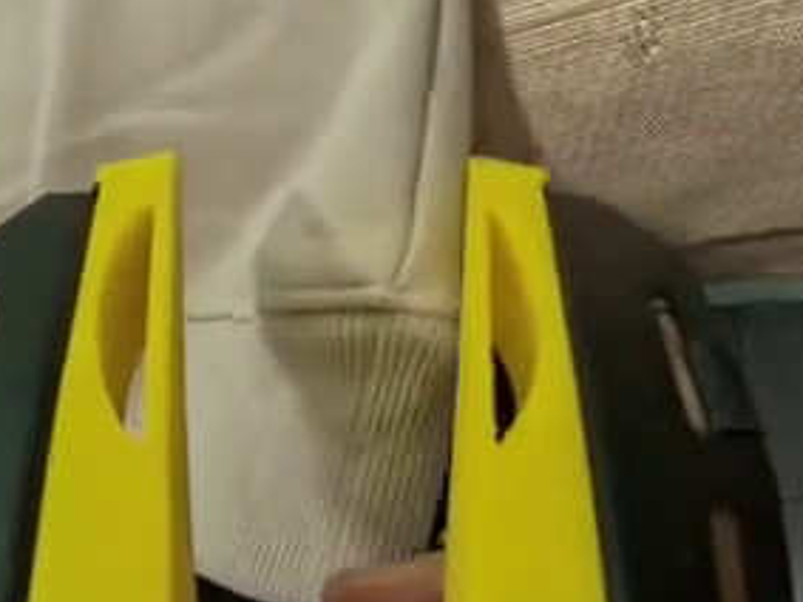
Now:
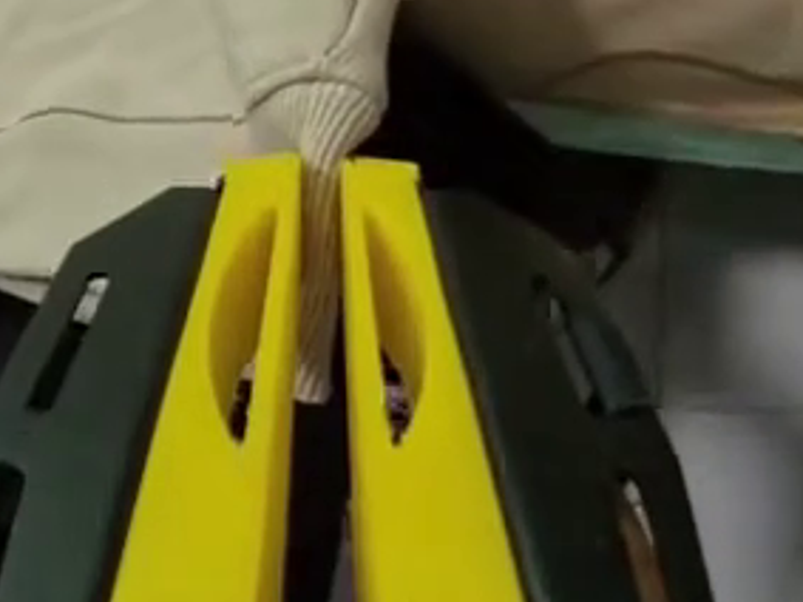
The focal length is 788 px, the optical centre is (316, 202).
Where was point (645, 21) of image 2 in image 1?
[725, 202]
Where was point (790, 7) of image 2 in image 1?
out of view
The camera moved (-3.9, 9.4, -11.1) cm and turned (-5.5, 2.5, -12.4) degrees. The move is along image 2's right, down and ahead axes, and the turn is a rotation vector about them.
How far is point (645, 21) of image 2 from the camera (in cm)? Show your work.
Same point in image 1: (725, 202)
Lens distortion: too large to triangulate
Depth by eye ~ 36.5 cm
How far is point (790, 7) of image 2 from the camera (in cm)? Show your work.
Same point in image 1: out of view, so can't triangulate
Depth by eye ~ 32.9 cm
